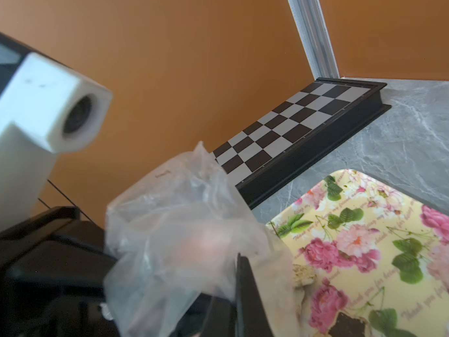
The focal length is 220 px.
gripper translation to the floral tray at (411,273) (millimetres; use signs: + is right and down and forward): (131, 67, 46)
